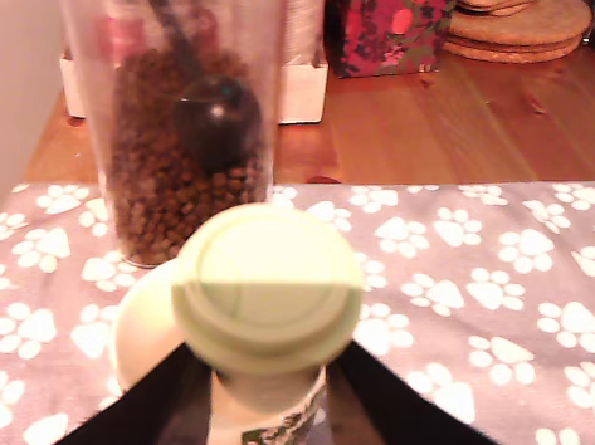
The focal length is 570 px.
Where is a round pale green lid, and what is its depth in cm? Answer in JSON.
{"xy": [268, 279], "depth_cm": 10.1}
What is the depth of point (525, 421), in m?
0.266
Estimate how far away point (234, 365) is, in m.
0.096
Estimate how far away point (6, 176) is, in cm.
72.2
